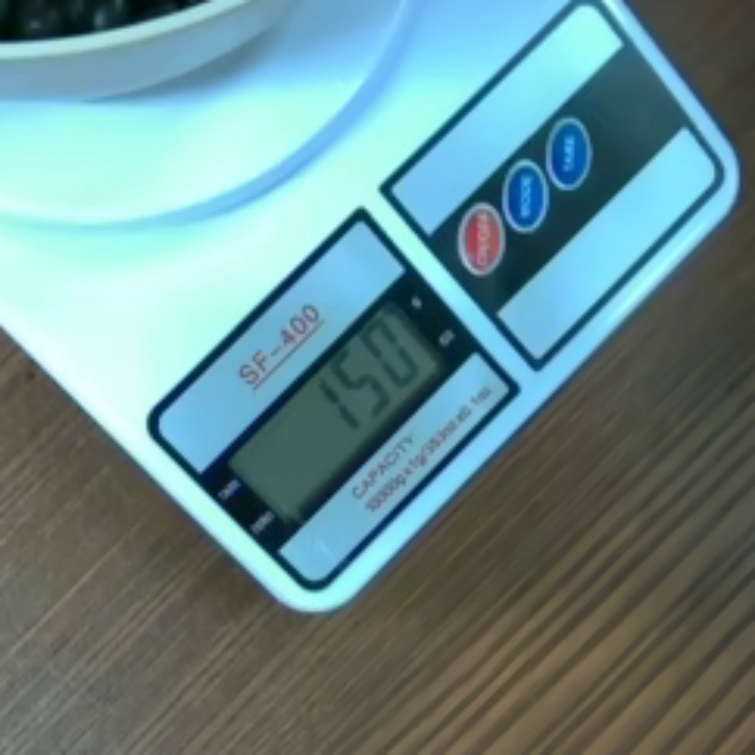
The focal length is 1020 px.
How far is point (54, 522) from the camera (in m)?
0.24
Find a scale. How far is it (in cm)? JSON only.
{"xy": [313, 251], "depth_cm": 22.1}
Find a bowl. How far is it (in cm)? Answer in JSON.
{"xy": [92, 67], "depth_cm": 14.3}
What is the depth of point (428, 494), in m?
0.23
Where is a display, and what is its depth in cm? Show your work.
Position in the image: (347, 400)
Endpoints: (257, 494), (416, 335)
Apparent size = sqrt((416 - 257)**2 + (494 - 335)**2) = 225 px
Actual size ~ 5.0 cm
Depth = focal length * actual size / apparent size = 1020 * 5.0 / 225 = 22.7 cm
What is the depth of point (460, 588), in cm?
25.2
